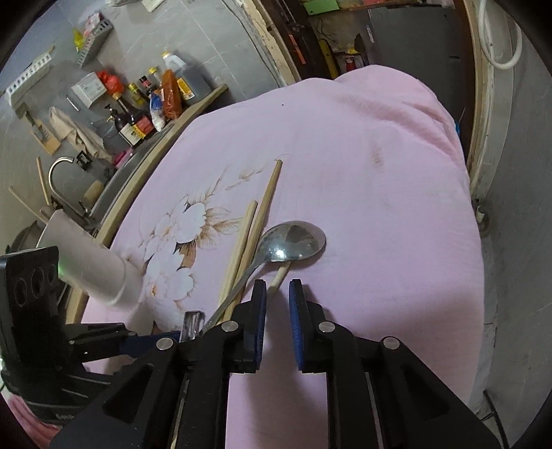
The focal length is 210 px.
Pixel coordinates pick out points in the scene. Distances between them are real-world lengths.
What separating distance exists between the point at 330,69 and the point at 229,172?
1545 mm

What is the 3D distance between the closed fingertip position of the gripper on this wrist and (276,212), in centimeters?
6.6

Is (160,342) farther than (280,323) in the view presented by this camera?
No

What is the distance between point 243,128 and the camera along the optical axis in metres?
0.28

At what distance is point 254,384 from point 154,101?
886mm

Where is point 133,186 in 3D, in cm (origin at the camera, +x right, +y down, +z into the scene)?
(-33.6, -10.5, 42.0)

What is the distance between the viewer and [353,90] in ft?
0.67

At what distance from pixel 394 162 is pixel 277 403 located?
0.18m

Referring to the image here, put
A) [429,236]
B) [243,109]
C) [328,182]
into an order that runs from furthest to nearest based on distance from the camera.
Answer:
[243,109]
[328,182]
[429,236]

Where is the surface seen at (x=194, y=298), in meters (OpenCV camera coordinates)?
(-0.066, 0.056, 0.162)

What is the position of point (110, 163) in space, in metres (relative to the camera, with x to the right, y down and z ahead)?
(-0.735, -0.303, 0.713)

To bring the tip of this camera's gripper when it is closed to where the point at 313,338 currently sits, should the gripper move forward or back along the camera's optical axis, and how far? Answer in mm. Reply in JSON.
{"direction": "back", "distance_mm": 54}

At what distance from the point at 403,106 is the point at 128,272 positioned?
342mm

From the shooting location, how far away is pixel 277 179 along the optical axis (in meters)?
0.19

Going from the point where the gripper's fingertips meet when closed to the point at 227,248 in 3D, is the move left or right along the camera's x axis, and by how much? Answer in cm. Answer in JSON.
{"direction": "left", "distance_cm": 4.0}

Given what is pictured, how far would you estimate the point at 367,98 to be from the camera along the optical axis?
0.608 ft

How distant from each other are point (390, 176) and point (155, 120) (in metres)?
0.83

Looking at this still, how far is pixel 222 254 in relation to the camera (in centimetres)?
17.5

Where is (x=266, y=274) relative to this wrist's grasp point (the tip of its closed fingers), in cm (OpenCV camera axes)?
(-0.6, -0.6, 1.3)

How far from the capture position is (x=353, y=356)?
6.0 cm

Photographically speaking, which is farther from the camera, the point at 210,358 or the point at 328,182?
the point at 328,182

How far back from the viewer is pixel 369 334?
91 millimetres

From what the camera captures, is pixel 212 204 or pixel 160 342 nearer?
pixel 160 342

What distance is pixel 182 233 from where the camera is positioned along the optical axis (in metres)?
0.21

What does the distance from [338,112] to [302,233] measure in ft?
0.52

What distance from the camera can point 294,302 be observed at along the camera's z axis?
9.9 centimetres

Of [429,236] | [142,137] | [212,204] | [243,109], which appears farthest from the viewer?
[142,137]
